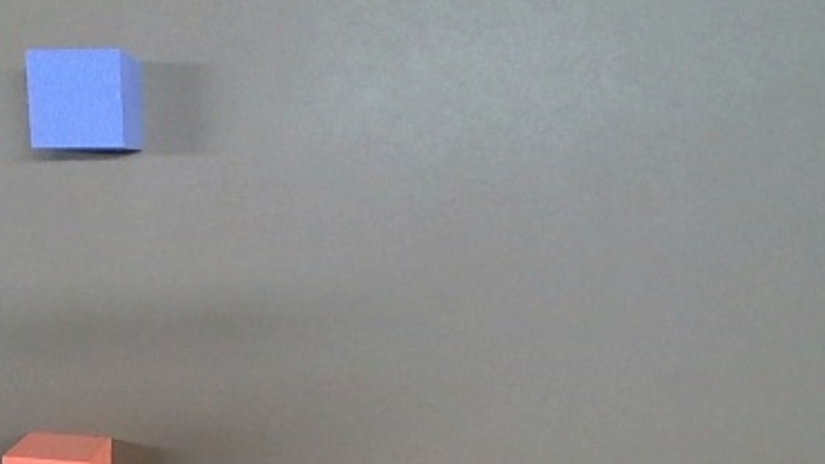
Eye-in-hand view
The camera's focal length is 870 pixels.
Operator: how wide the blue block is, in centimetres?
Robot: 7.2 cm
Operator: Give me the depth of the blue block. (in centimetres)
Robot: 53.3 cm
